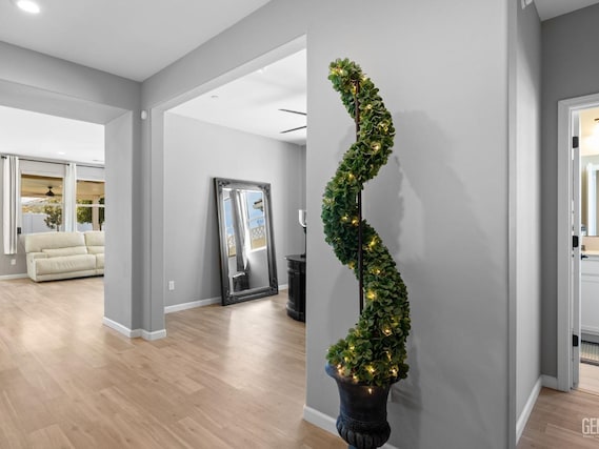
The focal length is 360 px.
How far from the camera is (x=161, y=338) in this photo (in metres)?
3.77

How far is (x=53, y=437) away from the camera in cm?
200

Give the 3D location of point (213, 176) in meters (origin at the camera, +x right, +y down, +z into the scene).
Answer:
(-1.34, -0.75, 5.47)

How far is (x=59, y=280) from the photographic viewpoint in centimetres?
739

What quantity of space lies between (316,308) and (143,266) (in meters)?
2.42

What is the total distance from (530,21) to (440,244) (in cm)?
177

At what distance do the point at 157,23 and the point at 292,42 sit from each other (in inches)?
46.1

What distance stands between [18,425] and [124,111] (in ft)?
9.76

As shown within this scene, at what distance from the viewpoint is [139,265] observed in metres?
3.83

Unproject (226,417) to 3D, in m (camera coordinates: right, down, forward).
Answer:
(-0.46, 1.23, 2.26)

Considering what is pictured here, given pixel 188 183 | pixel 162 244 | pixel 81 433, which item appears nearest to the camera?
pixel 81 433

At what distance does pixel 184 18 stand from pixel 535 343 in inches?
138

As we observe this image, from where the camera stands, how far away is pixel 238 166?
19.2 ft

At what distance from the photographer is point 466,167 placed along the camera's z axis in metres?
1.63

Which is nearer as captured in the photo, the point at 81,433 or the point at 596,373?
the point at 81,433

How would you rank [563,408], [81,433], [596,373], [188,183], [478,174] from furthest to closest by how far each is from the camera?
[188,183] → [596,373] → [563,408] → [81,433] → [478,174]

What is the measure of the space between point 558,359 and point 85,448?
10.5 ft

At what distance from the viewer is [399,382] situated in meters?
1.82

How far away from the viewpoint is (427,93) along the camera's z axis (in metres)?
1.74

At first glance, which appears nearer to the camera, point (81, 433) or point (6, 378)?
point (81, 433)

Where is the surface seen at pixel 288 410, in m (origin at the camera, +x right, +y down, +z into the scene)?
(-0.07, 1.23, 2.36)

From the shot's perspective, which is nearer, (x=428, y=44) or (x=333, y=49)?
(x=428, y=44)

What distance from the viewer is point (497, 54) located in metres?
1.54
